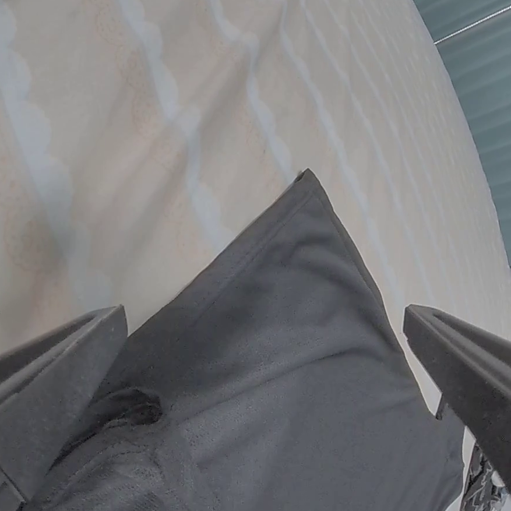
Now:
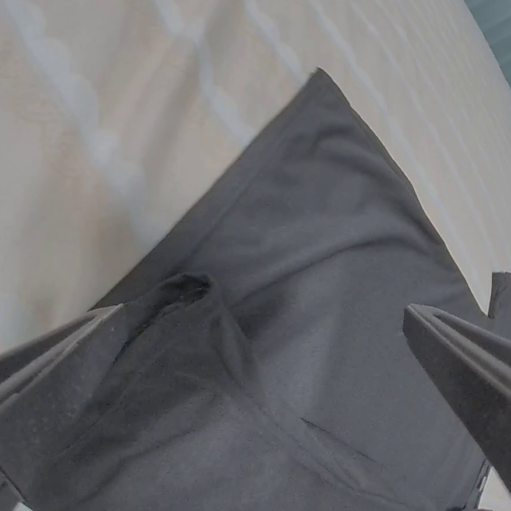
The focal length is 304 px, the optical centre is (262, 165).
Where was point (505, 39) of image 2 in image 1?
[489, 131]
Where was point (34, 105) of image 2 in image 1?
[1, 184]
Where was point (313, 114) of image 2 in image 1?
[295, 221]
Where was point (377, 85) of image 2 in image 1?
[362, 185]
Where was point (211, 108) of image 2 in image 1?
[191, 207]
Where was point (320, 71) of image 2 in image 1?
[309, 173]
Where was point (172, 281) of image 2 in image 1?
[122, 393]
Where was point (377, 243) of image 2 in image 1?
[336, 354]
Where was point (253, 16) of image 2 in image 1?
[253, 105]
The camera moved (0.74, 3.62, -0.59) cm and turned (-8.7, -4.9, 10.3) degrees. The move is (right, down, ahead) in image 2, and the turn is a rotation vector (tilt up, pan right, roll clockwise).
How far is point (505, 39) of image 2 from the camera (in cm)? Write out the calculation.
In image 1: (489, 131)
Lens distortion: too large to triangulate
Depth ≈ 111.8 cm
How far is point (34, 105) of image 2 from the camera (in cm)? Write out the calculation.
In image 1: (1, 184)
Lens distortion: too large to triangulate
Depth ≈ 11.4 cm
